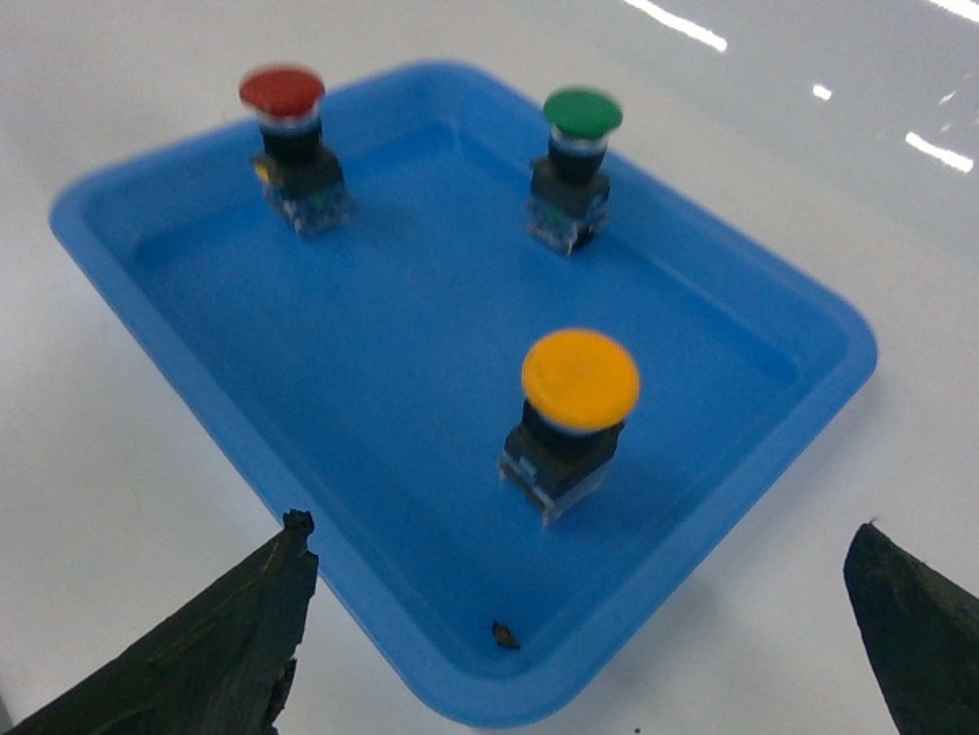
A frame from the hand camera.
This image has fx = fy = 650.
For a straight-on approach to the red button seen at (x=280, y=91), shift the end effector 12.2 centimeters left and 4.6 centimeters up.
Getting the TCP in line with the green button seen at (x=584, y=113) takes 1.7 centimeters right and 3.6 centimeters up.
The fingertips lie closer to one of the yellow button seen at (x=581, y=379) and the shallow blue tray seen at (x=345, y=360): the yellow button.
The forward offset of the red button seen at (x=280, y=91) from the gripper's fingertips along the gripper's axis is 24.5 centimeters.
